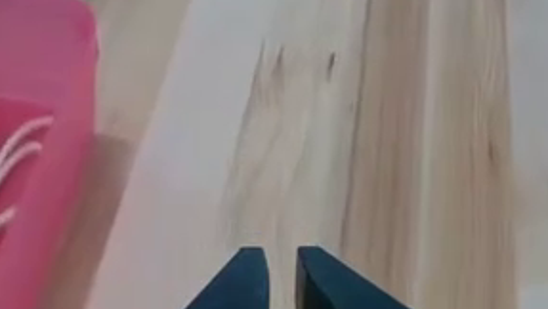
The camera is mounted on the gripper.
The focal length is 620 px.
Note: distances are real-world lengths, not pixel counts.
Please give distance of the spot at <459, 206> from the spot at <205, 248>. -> approximately 117 mm
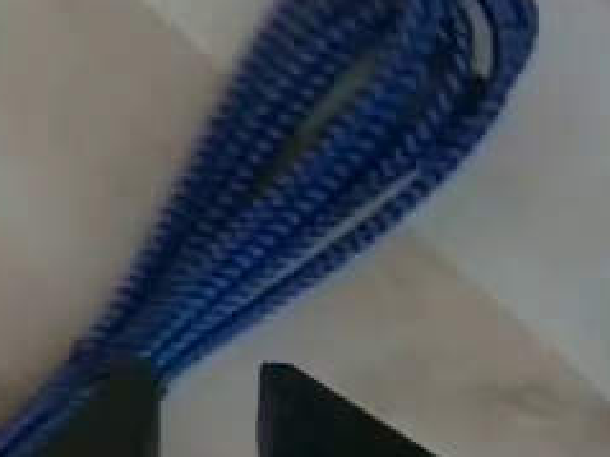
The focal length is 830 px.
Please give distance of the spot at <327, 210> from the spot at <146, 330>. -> approximately 35 mm
